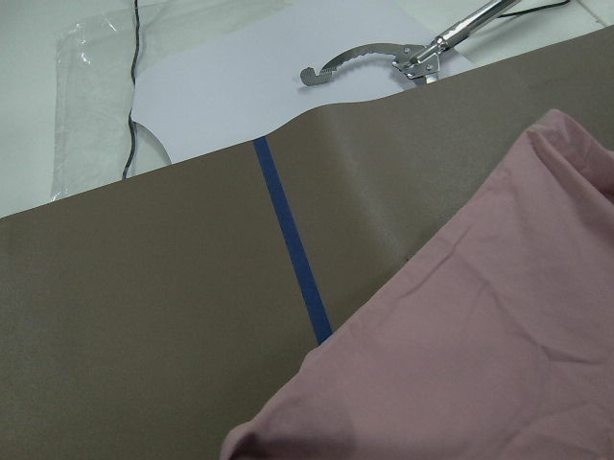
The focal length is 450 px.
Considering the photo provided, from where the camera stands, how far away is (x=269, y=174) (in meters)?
0.319

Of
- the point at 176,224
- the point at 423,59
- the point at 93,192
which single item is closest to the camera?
the point at 176,224

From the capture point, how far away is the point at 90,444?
24.5cm

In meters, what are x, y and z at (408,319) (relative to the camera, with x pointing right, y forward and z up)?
(0.058, 0.255, -0.050)

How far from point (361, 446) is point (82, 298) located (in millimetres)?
196

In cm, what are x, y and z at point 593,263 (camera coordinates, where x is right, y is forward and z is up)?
(16.6, 25.8, -1.8)

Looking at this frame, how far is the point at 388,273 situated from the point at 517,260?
0.077 metres

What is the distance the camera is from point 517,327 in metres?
0.247

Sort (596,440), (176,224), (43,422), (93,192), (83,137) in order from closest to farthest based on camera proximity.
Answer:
(596,440) → (43,422) → (176,224) → (93,192) → (83,137)

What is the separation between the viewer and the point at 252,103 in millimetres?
498

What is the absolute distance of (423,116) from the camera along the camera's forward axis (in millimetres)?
330

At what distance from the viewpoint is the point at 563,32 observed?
0.507 m

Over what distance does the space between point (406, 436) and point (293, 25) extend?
0.495 metres

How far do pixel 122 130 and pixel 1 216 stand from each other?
154 millimetres

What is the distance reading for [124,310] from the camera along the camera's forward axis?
282 millimetres

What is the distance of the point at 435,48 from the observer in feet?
1.557

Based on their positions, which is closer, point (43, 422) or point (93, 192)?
point (43, 422)

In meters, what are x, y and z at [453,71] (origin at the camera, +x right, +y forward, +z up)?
(0.155, 0.475, 0.172)

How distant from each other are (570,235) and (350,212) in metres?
0.134

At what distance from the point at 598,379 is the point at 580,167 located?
0.456 ft

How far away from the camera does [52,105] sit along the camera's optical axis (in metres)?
0.543

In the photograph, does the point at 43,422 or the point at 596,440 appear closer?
the point at 596,440

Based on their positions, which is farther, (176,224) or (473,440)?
(176,224)
